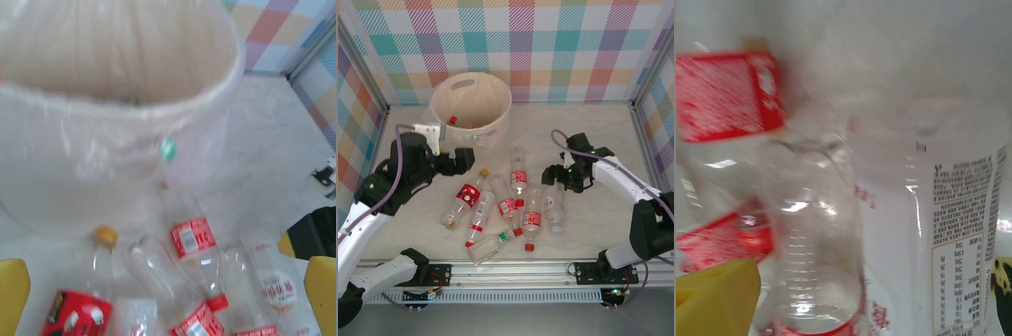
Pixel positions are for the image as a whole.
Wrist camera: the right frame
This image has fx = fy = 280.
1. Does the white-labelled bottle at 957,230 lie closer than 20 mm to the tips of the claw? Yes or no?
No
